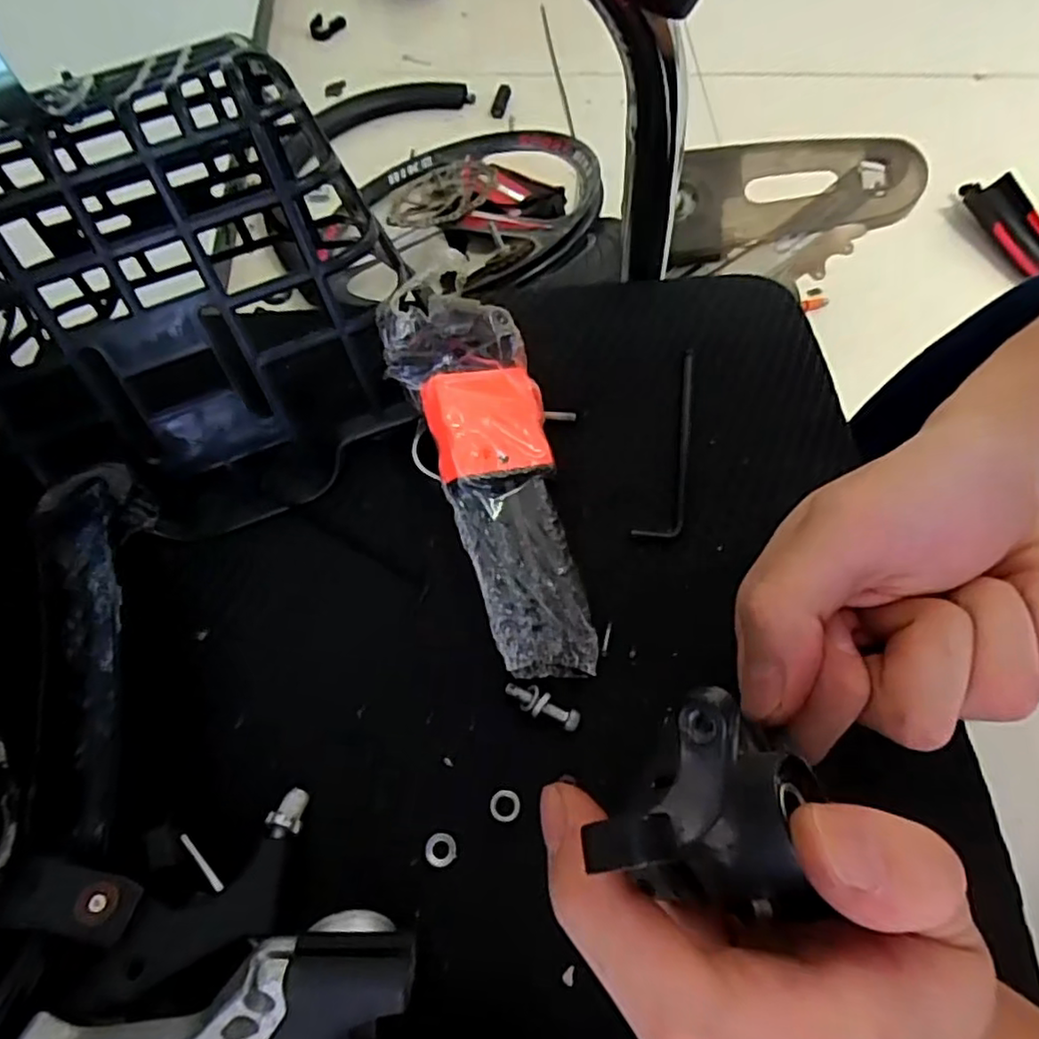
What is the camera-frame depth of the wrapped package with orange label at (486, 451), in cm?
28.5
